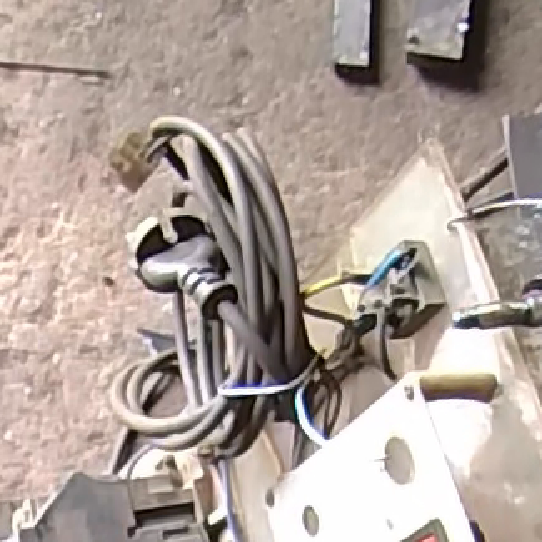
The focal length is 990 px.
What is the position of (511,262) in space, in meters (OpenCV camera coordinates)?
(0.093, -0.003, 0.378)

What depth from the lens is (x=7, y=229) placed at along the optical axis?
0.730 m

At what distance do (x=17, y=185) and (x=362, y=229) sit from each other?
40.5cm

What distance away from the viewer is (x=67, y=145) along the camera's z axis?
29.89 inches

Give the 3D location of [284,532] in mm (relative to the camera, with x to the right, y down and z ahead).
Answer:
(6, 107, 403)

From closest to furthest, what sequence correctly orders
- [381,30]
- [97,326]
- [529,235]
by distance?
[529,235], [97,326], [381,30]

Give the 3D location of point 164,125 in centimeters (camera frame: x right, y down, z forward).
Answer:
(-4.6, -6.2, 42.7)

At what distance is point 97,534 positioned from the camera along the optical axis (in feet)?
1.619

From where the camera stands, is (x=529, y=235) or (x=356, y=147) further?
(x=356, y=147)

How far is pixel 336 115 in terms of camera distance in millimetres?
761

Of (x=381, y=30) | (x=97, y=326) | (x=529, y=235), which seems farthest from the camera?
(x=381, y=30)

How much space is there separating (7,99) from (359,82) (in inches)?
10.70

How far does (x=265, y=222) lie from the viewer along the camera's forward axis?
38.8 centimetres

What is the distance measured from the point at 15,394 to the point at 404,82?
1.214 ft

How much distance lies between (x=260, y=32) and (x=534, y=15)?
8.73 inches

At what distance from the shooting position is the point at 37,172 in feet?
2.443

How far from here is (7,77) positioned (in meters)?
0.781

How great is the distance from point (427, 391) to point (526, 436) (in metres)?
0.036

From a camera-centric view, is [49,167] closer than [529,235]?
No

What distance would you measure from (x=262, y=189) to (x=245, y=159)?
15mm

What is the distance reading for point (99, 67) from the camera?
782 mm

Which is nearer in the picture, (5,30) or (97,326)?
(97,326)

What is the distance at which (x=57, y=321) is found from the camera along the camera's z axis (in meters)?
0.703
